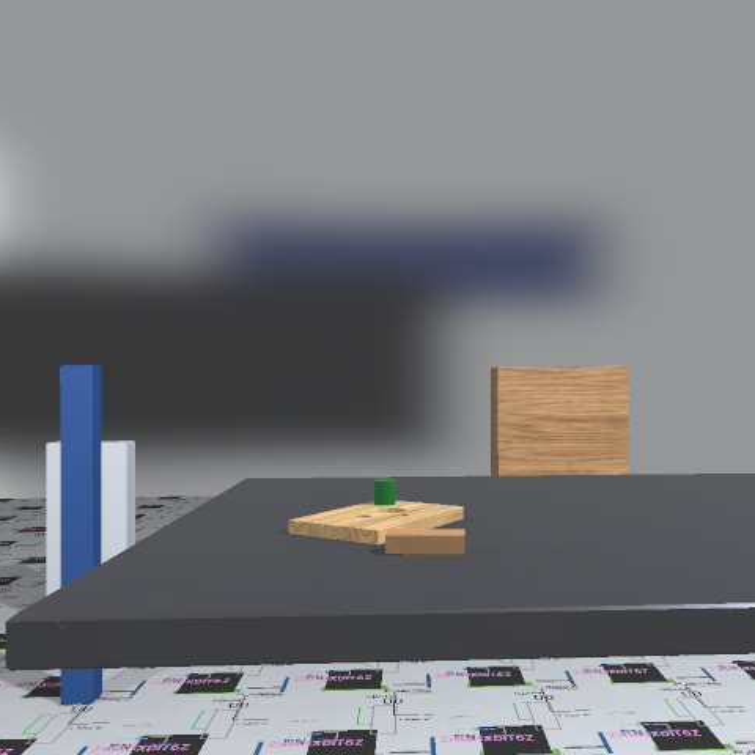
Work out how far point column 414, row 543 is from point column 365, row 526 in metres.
0.071 m.
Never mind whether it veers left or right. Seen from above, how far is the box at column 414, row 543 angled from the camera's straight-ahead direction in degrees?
82°.
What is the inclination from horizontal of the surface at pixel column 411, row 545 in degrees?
90°.
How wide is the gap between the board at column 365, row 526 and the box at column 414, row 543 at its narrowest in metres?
0.016 m.
